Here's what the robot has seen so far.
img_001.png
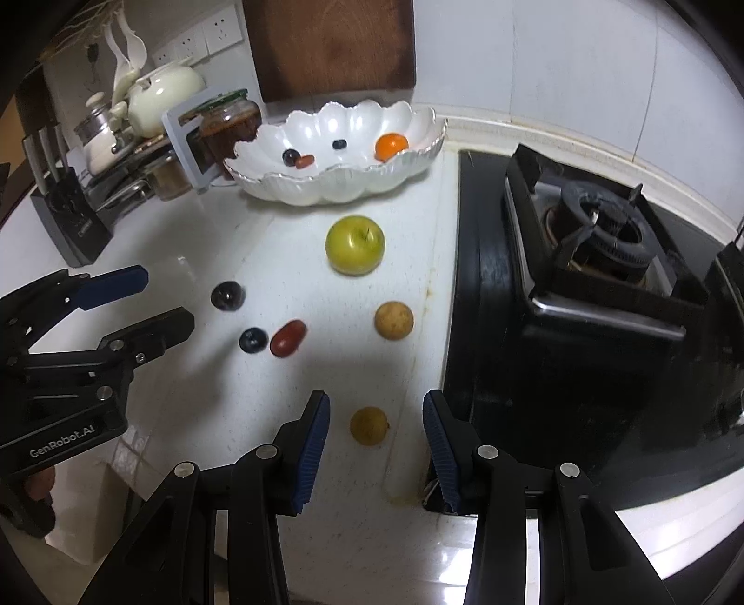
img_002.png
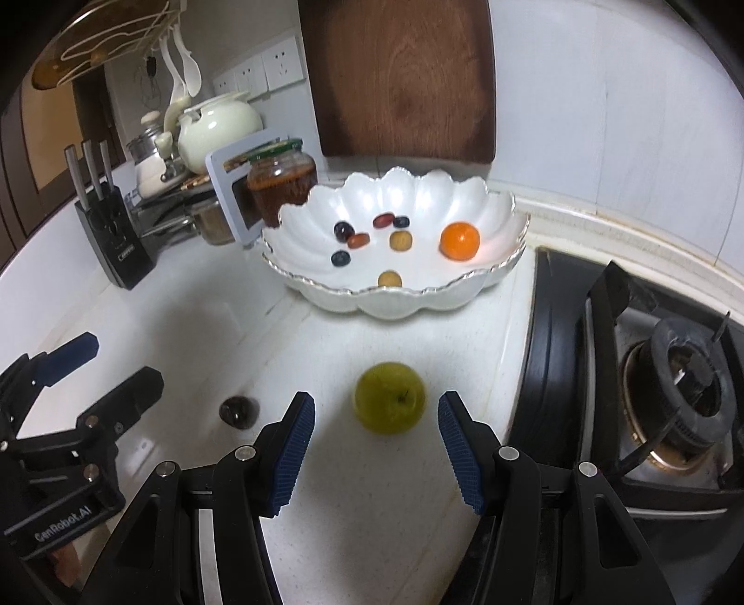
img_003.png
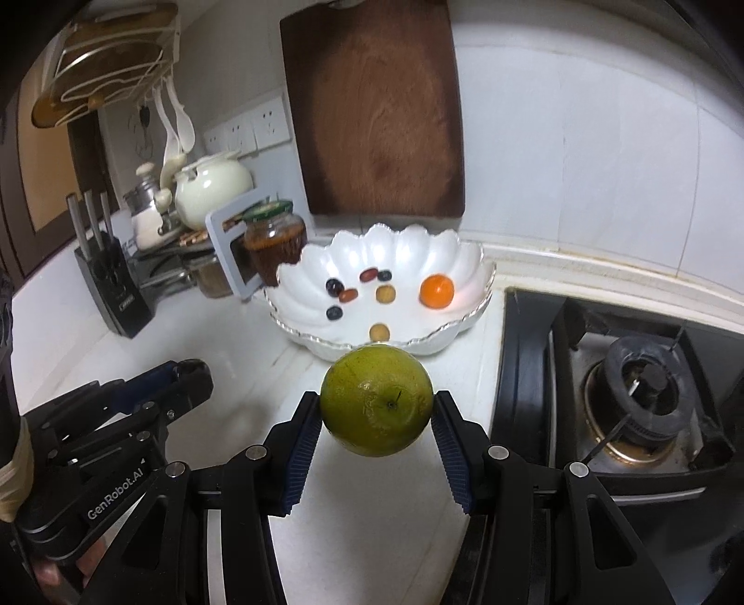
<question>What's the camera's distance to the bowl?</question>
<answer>434 millimetres.</answer>
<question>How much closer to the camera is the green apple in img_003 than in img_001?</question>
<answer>107 millimetres.</answer>
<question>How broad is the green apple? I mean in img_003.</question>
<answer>46 millimetres.</answer>
